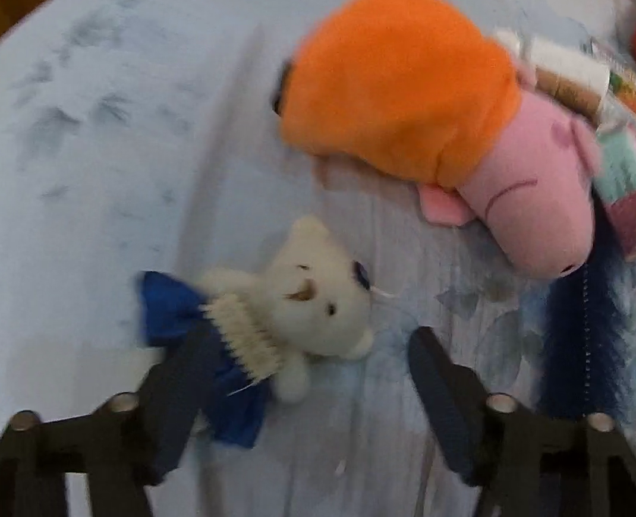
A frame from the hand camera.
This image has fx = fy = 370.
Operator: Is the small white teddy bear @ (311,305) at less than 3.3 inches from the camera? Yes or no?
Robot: No.
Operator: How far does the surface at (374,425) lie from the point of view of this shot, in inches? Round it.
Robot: Depth: 6 inches.
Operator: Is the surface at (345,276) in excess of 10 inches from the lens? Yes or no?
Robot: No.
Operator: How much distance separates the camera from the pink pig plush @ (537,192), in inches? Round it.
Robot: 6 inches or so.
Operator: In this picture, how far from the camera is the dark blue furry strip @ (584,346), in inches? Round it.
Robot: Somewhere near 7 inches.
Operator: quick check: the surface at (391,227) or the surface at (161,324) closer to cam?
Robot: It looks like the surface at (161,324) is nearer.
